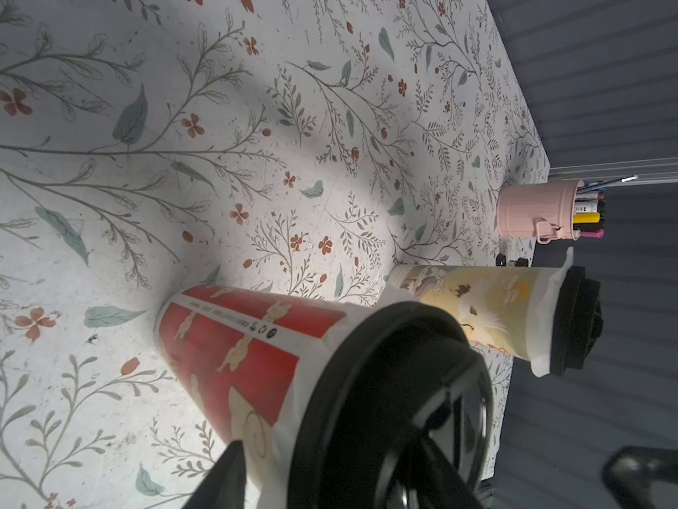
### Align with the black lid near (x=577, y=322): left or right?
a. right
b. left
a. right

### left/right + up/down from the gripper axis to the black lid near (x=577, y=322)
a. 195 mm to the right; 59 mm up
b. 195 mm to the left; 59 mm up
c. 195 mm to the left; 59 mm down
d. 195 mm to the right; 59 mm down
d. 195 mm to the right; 59 mm down

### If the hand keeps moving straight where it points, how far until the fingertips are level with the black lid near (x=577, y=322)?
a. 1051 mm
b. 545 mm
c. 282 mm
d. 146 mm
d. 146 mm

